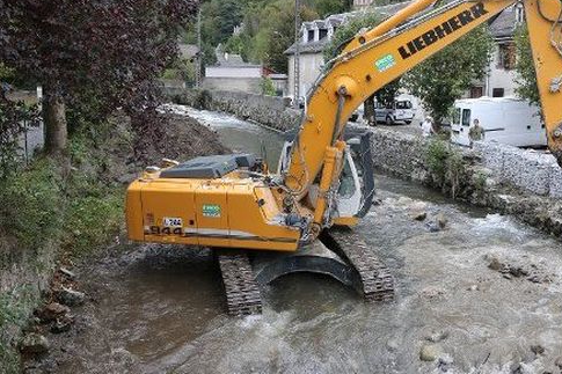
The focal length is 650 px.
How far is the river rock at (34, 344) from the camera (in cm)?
730.3
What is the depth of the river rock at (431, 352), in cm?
793.8
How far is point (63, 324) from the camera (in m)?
8.227
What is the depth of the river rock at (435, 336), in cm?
840.6
